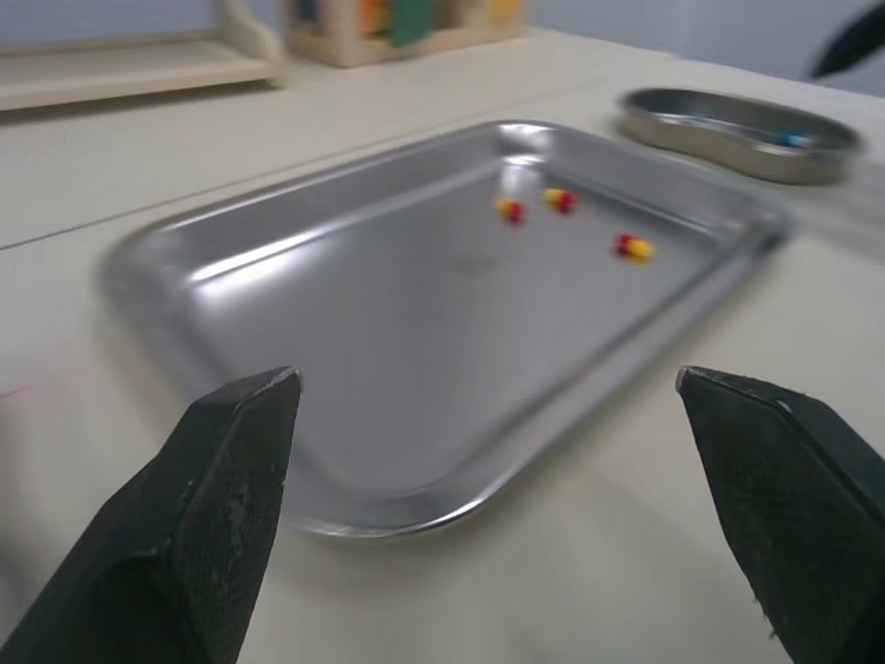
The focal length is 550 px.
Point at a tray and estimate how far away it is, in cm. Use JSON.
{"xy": [748, 125], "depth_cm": 45.8}
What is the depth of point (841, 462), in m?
0.06
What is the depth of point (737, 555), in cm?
8.3
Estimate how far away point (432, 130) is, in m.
0.43
